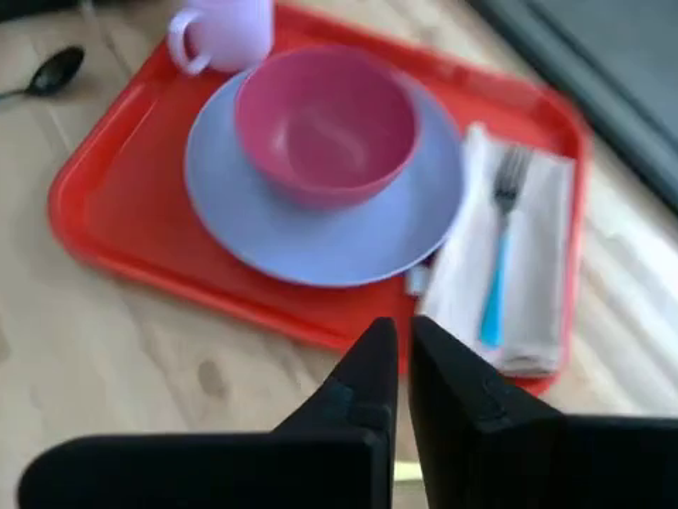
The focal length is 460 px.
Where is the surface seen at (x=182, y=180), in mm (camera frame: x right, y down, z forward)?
(-142, -68, 421)

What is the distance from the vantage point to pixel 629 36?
1.918 meters

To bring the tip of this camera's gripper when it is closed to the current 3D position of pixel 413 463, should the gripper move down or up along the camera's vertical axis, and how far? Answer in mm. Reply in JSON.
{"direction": "down", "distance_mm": 137}

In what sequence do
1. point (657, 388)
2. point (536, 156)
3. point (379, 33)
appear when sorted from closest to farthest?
point (657, 388) → point (536, 156) → point (379, 33)

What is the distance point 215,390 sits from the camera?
0.347 meters

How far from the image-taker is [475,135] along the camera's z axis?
0.443 meters

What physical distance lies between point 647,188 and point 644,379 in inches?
8.35

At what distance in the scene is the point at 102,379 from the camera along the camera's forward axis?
34.2 cm

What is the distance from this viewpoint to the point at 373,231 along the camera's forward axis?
410mm

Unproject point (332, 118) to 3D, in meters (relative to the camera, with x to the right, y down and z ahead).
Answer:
(-0.006, -0.127, 0.426)

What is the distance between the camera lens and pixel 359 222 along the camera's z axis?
412 mm

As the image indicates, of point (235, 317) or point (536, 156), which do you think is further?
point (536, 156)

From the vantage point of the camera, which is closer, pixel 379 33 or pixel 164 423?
pixel 164 423

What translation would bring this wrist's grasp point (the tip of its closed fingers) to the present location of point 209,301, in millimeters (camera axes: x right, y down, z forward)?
(-114, 18, 246)

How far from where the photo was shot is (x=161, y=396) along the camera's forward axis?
0.342m

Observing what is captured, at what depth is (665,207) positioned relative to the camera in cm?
46.9

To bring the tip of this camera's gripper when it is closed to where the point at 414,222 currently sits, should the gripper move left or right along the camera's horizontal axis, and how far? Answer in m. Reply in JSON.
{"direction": "right", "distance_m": 0.054}

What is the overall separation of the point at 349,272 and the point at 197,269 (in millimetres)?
127

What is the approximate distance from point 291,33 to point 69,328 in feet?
1.242

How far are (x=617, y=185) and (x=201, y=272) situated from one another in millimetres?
432

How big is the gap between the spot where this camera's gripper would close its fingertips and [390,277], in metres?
0.293

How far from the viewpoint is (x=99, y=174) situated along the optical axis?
414 mm

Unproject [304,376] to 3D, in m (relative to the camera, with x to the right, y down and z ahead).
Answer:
(-0.027, 0.096, 0.359)

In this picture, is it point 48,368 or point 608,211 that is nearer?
point 48,368

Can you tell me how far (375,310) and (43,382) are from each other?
25.5cm

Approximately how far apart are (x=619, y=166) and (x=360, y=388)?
1.742 ft

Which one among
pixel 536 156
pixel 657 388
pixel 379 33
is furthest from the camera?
pixel 379 33
